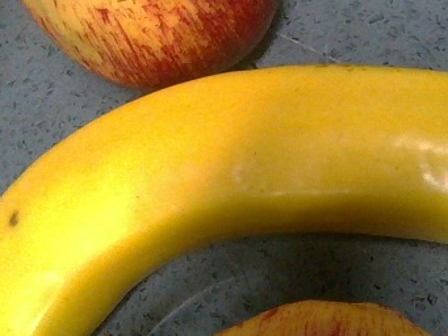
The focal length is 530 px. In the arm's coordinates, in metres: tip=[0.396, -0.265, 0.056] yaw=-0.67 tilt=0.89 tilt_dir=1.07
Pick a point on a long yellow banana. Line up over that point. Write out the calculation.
Long yellow banana: at (322, 171)
Spot straight below the gripper: (335, 325)
Error right in the image ≈ -0.001 m
Error up in the image ≈ 0.032 m
Image right, in the arm's axes = (cos(yaw), sin(yaw)) = (cos(-0.67), sin(-0.67)) = (0.784, -0.621)
Image up, in the arm's axes = (-sin(yaw), cos(yaw)) = (0.621, 0.784)
Move = error right * image right + error up * image up = -0.001 * (0.784, -0.621) + 0.032 * (0.621, 0.784) = (0.019, 0.026) m
Target = tip + move = (0.396, -0.265) + (0.019, 0.026) = (0.415, -0.239) m
Distance to move = sqrt(0.019^2 + 0.026^2) = 0.032 m
Lined up to begin with (within 0.02 m)? 0.032 >= 0.02, so no
